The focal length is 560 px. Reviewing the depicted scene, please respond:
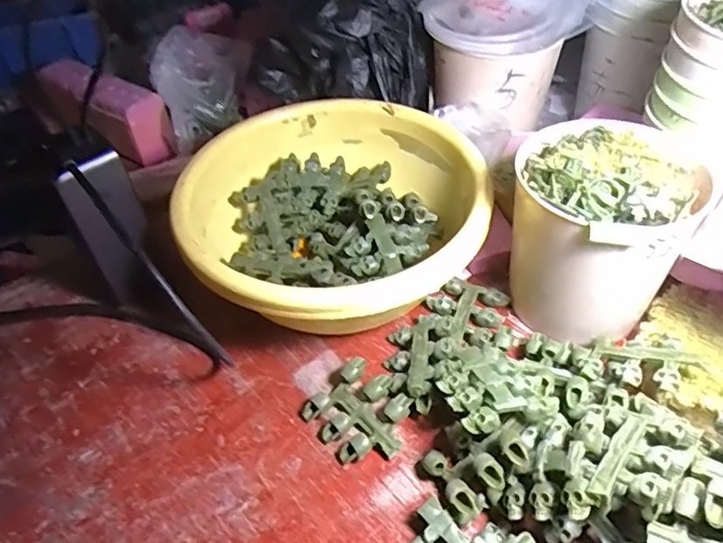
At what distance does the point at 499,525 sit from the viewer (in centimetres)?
31.2

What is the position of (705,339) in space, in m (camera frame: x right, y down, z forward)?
(0.219, 0.043, 0.356)

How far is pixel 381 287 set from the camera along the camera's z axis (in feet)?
1.138

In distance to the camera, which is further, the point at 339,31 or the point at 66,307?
the point at 339,31

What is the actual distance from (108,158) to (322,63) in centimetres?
23.7

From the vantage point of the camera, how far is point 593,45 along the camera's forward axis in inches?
19.86

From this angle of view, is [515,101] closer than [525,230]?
No

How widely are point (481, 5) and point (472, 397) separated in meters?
0.329

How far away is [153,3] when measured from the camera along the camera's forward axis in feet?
2.529

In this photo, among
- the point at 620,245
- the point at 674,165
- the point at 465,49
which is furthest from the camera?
the point at 465,49

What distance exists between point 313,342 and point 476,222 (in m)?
0.147

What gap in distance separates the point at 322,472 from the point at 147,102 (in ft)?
1.418

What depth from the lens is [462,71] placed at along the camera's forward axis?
487 millimetres

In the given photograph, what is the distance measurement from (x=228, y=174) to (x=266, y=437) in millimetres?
217

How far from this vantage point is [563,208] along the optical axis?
328 millimetres

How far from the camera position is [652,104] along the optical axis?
1.280 feet

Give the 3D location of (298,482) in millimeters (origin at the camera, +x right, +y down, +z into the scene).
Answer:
(-39, 129, 343)

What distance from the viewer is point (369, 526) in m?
0.322

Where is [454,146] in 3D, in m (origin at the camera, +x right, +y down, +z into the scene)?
(0.072, -0.097, 0.434)

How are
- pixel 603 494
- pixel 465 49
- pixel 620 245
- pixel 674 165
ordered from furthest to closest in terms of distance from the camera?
pixel 465 49, pixel 674 165, pixel 620 245, pixel 603 494

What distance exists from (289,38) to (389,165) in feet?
0.514

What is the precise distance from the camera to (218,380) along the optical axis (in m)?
0.392

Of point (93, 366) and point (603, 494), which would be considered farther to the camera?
point (93, 366)
